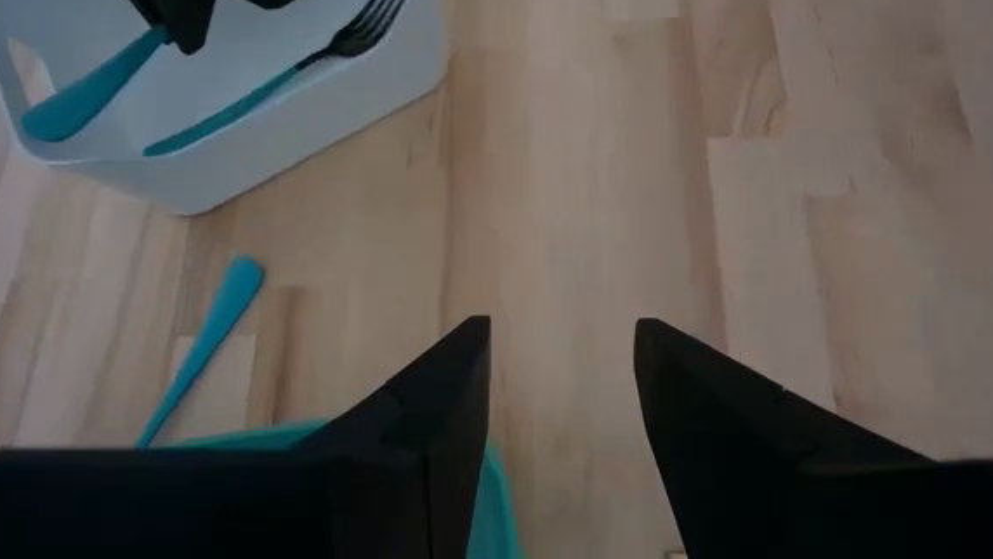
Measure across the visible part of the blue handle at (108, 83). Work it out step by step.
True span ≈ 5.9 cm
Edges: (31, 135), (154, 53)
Apparent span = √((154 − 31)² + (135 − 53)²) = 148 px
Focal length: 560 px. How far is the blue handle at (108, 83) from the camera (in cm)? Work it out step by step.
Depth = focal length × true span ÷ apparent span = 560 × 5.9 ÷ 148 = 22.3 cm
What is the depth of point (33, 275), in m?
0.291
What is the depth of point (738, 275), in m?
0.277
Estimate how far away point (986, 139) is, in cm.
29.4
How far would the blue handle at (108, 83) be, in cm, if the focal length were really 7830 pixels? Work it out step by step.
Depth = focal length × true span ÷ apparent span = 7830 × 5.9 ÷ 148 = 312.1 cm
